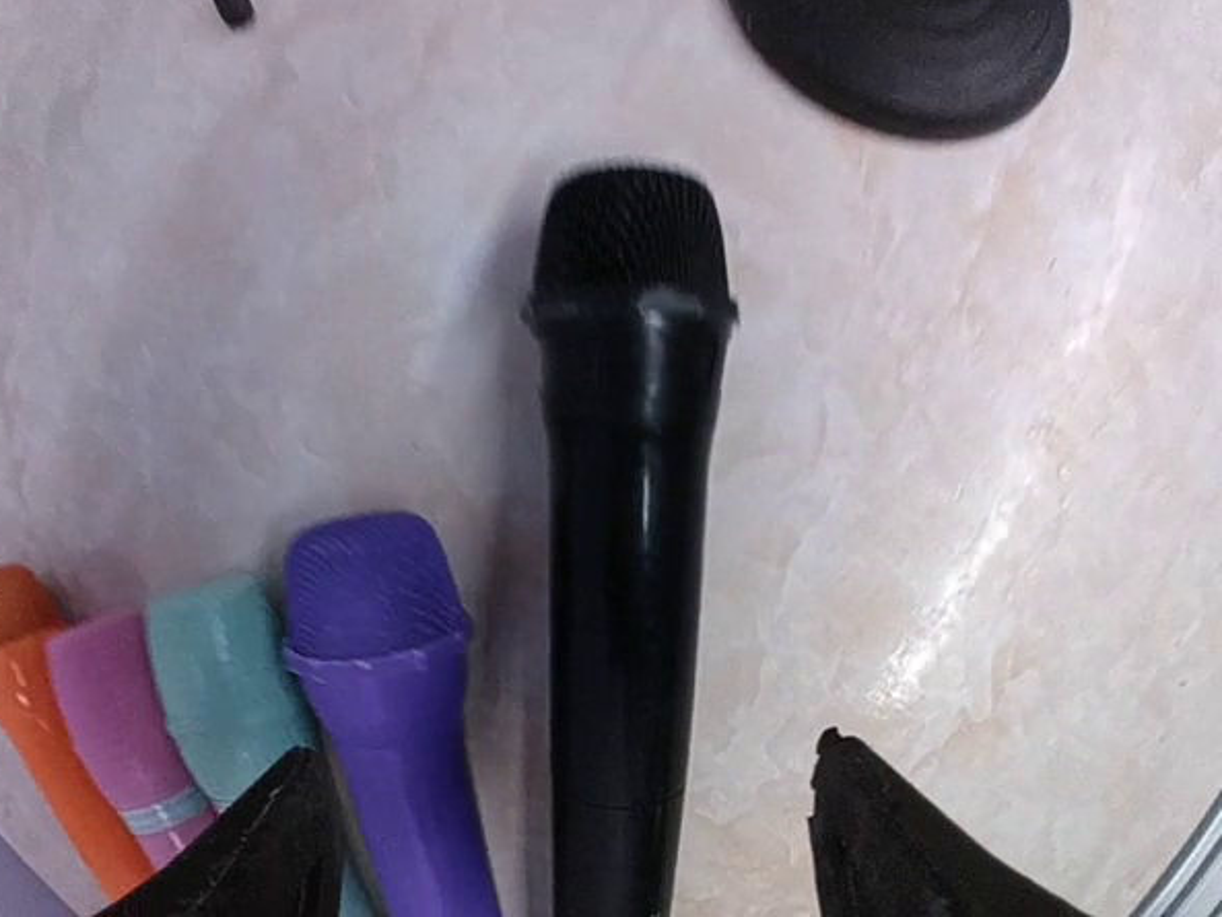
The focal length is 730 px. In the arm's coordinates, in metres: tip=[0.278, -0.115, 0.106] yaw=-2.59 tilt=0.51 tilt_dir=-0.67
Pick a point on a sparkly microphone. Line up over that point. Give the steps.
Sparkly microphone: pixel (7, 617)
Going straight down, the gripper lands at: (626, 651)
Error right in the picture ≈ -0.210 m
Error up in the picture ≈ -0.011 m (measured parallel to the ground, though from here the point appears above the landing spot)
Picture right, in the arm's axes = (cos(yaw), sin(yaw)) = (cos(-2.59), sin(-2.59)) = (-0.852, -0.524)
Picture up, in the arm's axes = (-sin(yaw), cos(yaw)) = (0.524, -0.852)
Move = error right × picture right + error up × picture up = -0.210 × (-0.852, -0.524) + (-0.011) × (0.524, -0.852) = (0.173, 0.119) m
Target = tip + move = (0.278, -0.115) + (0.173, 0.119) = (0.451, 0.004) m
Length of the move = √(0.173² + 0.119²) = 0.210 m
Already lined up (within 0.02 m)? 0.210 ≥ 0.02, so no
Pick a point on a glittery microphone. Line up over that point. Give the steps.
Glittery microphone: pixel (102, 674)
Going straight down, the gripper lands at: (626, 651)
Error right in the picture ≈ -0.160 m
Error up in the picture ≈ -0.023 m
Picture right, in the arm's axes = (cos(yaw), sin(yaw)) = (cos(-2.59), sin(-2.59)) = (-0.852, -0.524)
Picture up, in the arm's axes = (-sin(yaw), cos(yaw)) = (0.524, -0.852)
Move = error right × picture right + error up × picture up = -0.160 × (-0.852, -0.524) + (-0.023) × (0.524, -0.852) = (0.124, 0.103) m
Target = tip + move = (0.278, -0.115) + (0.124, 0.103) = (0.402, -0.012) m
Length of the move = √(0.124² + 0.103²) = 0.161 m
Already lined up (within 0.02 m)? 0.161 ≥ 0.02, so no
